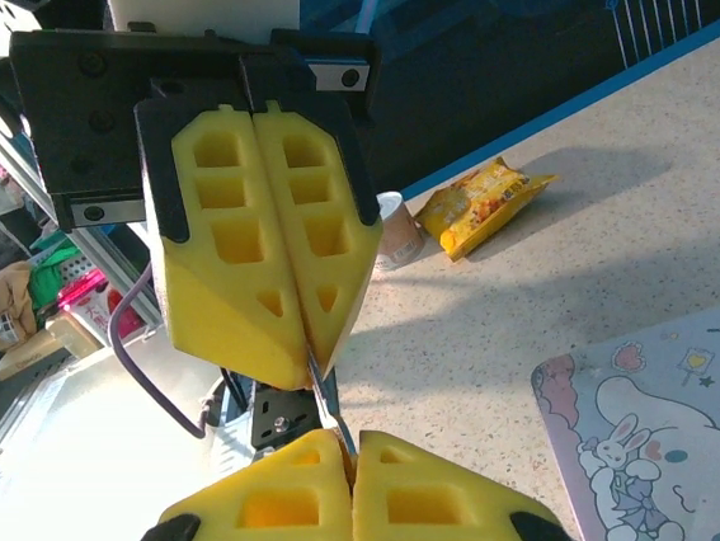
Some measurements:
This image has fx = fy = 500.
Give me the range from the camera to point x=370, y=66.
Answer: 0.160 m
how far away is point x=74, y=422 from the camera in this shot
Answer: 0.658 m
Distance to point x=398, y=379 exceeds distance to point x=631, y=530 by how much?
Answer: 0.238 m
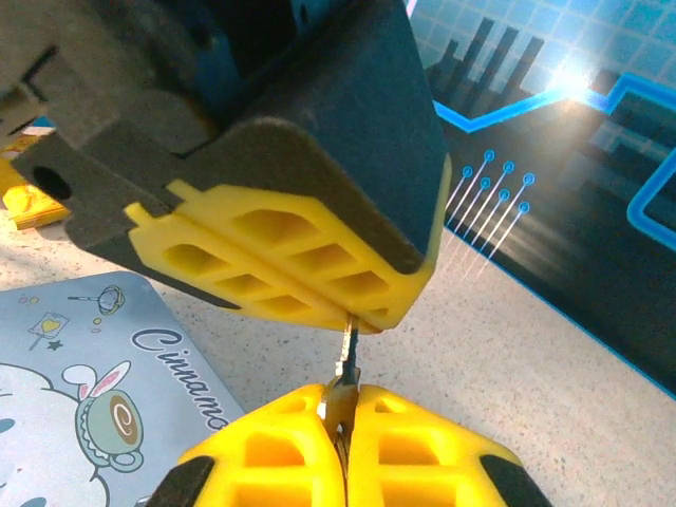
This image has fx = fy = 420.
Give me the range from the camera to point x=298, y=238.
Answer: 0.063 m
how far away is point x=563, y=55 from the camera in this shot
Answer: 0.566 m
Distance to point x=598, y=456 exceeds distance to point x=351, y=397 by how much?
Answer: 0.283 m
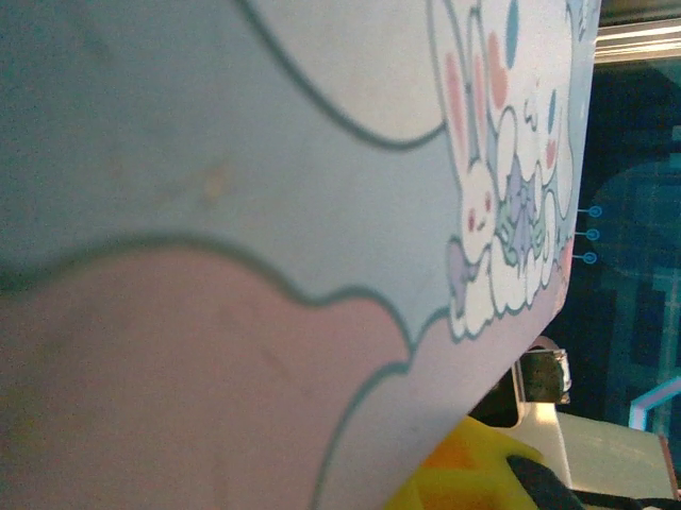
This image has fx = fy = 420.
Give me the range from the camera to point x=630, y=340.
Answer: 0.580 m
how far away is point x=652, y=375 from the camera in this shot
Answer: 0.561 m
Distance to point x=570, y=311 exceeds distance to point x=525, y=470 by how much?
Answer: 0.561 m
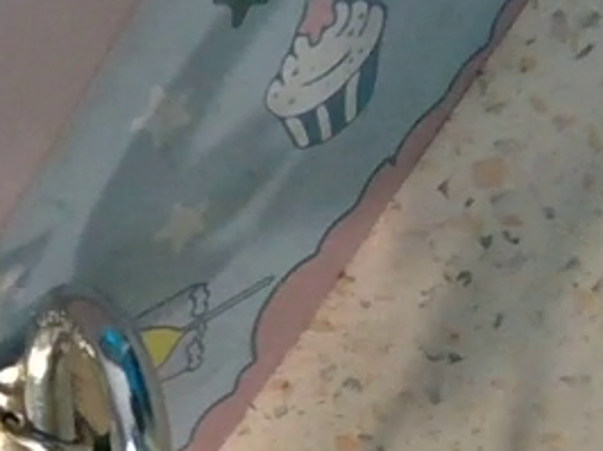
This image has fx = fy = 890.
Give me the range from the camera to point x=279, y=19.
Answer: 0.088 m
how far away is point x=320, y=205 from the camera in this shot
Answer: 0.112 m
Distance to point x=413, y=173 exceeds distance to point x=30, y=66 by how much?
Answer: 0.057 m
